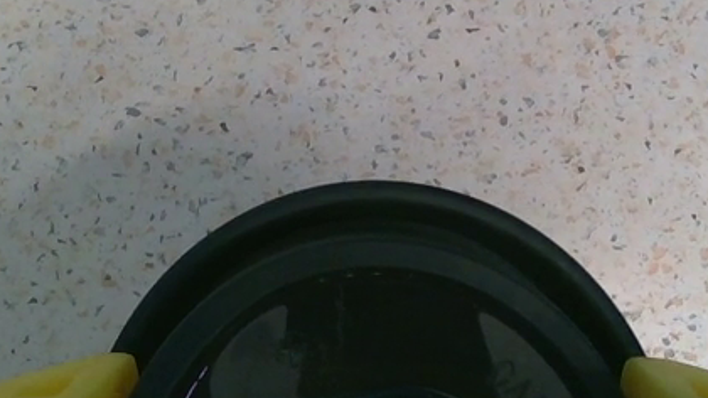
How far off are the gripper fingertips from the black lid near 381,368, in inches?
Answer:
Approx. 0.3 in
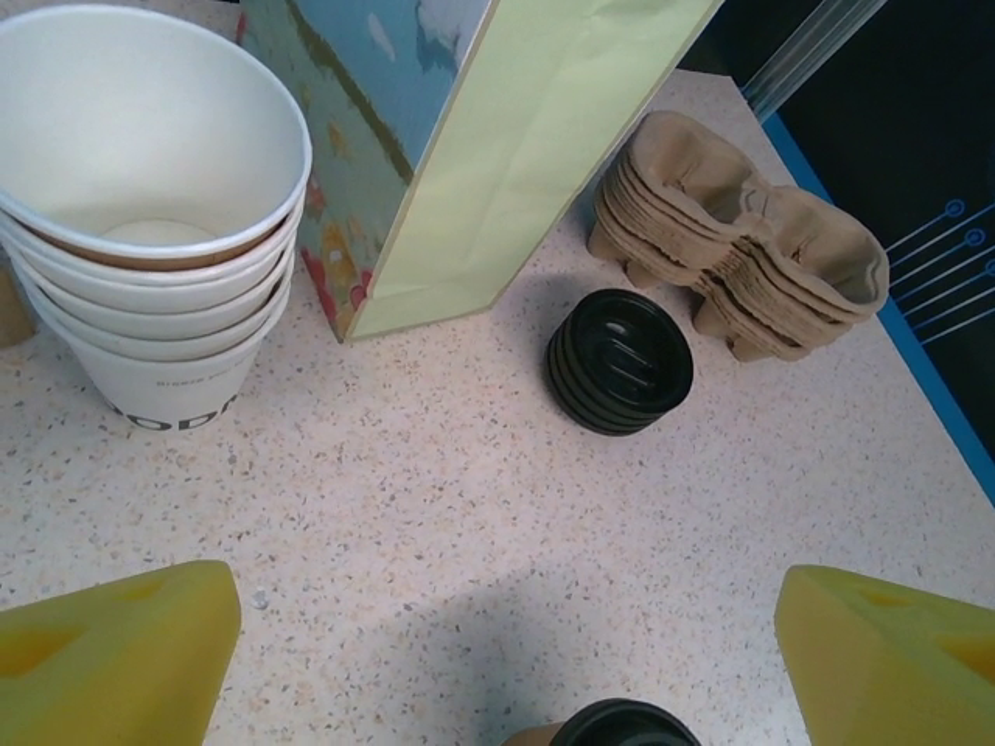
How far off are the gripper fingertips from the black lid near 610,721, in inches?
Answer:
Approx. 7.1 in
